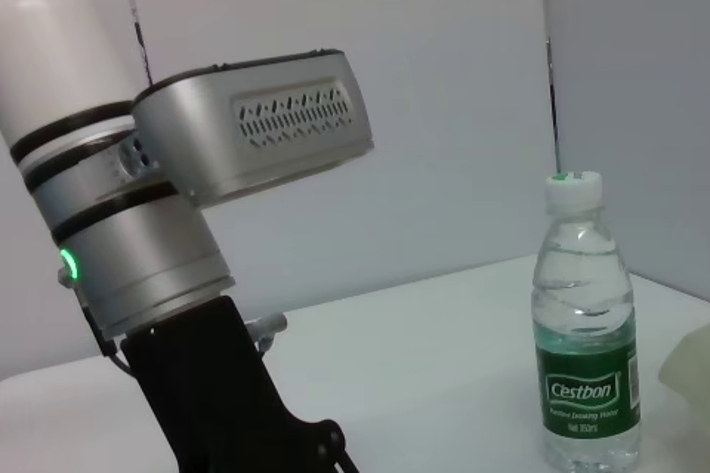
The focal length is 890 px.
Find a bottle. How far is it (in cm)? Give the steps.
Position in the image: (586, 349)
Endpoints: (533, 330), (634, 320)
Span in pixels = sqrt((634 - 533)^2 + (330 - 320)^2) = 101 px
True span: about 5.9 cm
Depth = focal length * true span / span in pixels = 890 * 5.9 / 101 = 52.0 cm
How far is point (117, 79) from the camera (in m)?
0.361
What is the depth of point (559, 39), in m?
0.931
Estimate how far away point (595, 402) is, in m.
0.516
